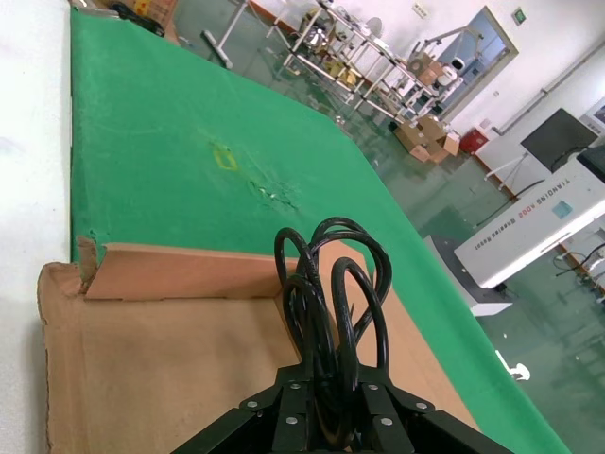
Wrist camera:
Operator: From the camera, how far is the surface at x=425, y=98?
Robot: 531.7 cm.
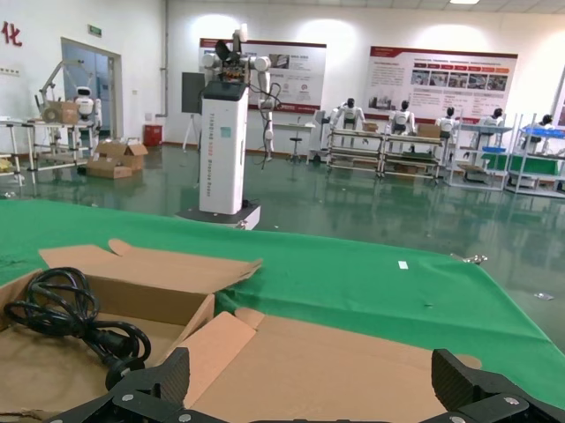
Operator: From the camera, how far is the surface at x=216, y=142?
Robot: 247.1 cm.
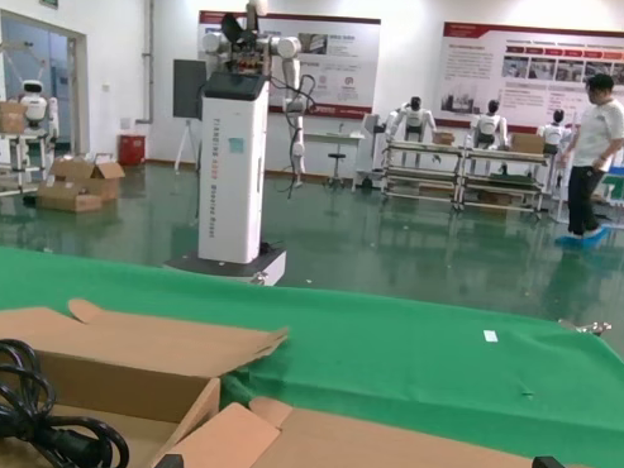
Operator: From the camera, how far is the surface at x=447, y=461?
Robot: 40.8 cm.
